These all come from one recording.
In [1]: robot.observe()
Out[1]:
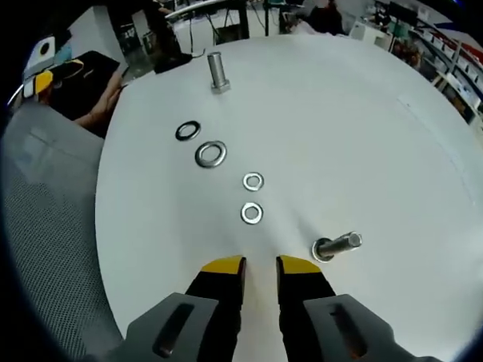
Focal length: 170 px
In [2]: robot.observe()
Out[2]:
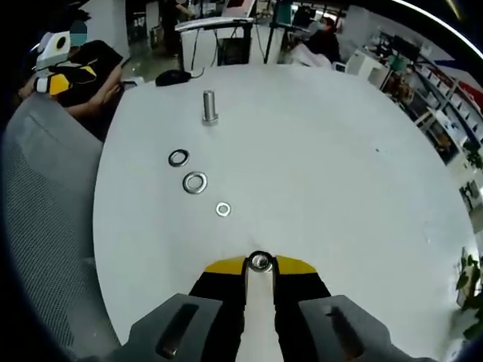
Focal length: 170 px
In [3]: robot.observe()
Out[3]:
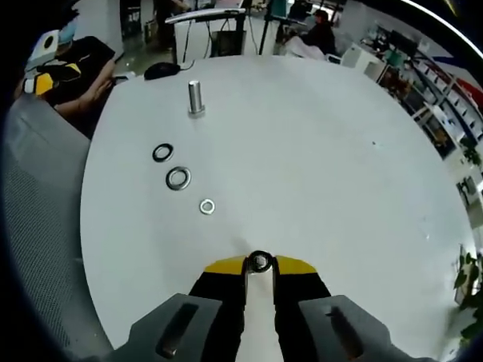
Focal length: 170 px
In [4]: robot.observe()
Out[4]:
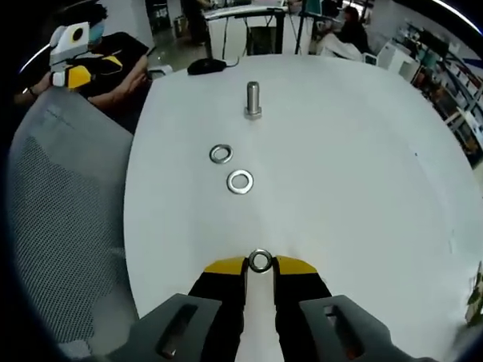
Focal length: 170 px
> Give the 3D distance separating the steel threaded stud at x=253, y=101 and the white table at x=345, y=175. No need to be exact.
19 centimetres.
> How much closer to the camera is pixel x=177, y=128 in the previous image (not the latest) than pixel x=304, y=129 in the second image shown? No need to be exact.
5 centimetres.
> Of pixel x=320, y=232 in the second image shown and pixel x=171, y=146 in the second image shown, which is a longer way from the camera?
Pixel x=171, y=146 in the second image shown.
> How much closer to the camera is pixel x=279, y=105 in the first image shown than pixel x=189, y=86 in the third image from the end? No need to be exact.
19 centimetres.
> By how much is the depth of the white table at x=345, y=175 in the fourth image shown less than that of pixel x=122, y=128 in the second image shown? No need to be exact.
8 centimetres.
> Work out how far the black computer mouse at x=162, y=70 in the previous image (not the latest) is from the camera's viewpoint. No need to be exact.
36 centimetres.
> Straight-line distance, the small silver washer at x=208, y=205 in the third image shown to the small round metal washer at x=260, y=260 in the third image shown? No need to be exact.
11 centimetres.
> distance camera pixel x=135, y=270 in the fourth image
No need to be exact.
18 centimetres.
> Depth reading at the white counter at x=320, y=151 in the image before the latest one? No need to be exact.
27 centimetres.
